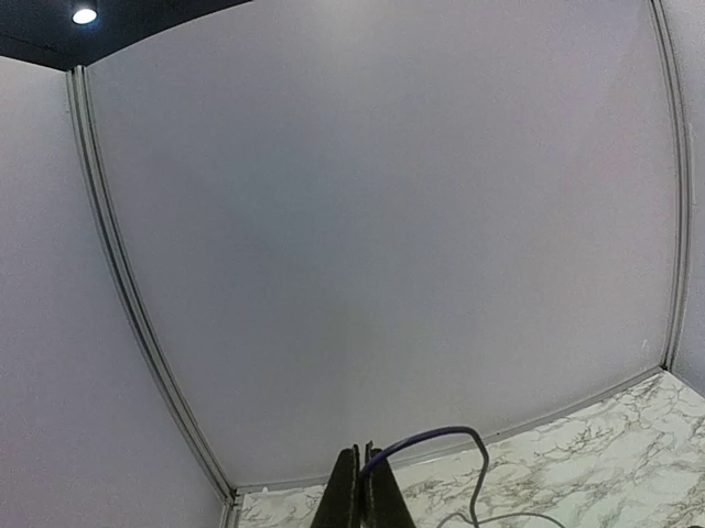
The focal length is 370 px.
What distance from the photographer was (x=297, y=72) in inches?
20.82

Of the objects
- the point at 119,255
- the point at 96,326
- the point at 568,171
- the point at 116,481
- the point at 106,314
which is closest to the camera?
the point at 116,481

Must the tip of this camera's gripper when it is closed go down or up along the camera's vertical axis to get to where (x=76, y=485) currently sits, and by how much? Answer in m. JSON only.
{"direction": "down", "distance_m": 0.236}

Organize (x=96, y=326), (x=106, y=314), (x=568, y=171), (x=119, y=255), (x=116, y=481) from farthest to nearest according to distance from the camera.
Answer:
(x=568, y=171), (x=119, y=255), (x=106, y=314), (x=96, y=326), (x=116, y=481)

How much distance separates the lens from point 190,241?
23.16 inches

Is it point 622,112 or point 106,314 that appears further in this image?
point 622,112

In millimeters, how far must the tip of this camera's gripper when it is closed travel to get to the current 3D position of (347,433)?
687

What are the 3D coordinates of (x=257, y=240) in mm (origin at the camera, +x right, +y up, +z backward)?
(-169, 51, -599)

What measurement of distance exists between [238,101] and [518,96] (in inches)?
18.71

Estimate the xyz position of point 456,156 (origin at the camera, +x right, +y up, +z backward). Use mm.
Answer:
(162, 191, -587)

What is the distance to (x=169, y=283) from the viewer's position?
605 millimetres

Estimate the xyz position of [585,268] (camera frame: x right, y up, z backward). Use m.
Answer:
(0.463, 0.004, -0.666)

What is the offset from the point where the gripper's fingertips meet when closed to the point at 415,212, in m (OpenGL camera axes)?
(0.093, 0.150, -0.515)

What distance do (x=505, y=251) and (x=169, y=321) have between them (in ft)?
2.067

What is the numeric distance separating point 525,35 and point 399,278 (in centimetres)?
50.6

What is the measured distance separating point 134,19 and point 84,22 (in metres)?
1.630

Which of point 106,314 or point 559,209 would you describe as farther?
point 559,209

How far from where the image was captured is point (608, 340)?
72.2cm

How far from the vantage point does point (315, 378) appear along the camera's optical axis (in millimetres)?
677

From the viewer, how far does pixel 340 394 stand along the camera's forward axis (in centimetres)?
69.0

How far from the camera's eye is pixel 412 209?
1.989ft

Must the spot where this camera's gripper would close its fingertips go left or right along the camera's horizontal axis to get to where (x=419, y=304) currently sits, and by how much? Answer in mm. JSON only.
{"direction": "right", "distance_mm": 105}

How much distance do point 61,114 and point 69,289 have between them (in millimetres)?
302

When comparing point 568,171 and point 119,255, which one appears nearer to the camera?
point 119,255

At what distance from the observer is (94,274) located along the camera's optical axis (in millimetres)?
519

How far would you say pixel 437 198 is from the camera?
0.604 metres

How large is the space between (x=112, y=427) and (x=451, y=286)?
2.047ft
